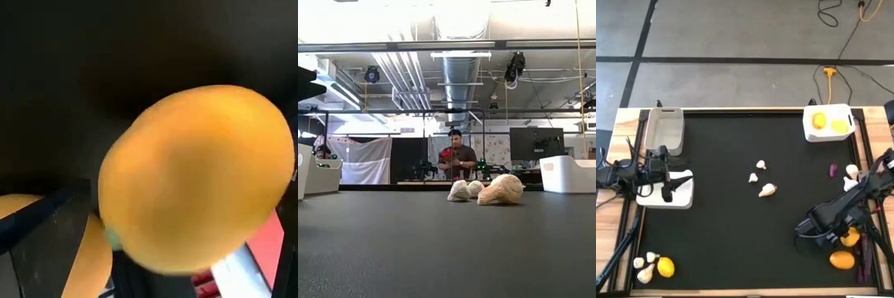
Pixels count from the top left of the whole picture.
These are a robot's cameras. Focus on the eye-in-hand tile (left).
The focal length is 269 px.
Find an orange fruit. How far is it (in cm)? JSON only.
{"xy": [195, 179], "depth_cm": 8.2}
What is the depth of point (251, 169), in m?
0.084
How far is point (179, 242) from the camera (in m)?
0.085
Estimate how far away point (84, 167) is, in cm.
12.5
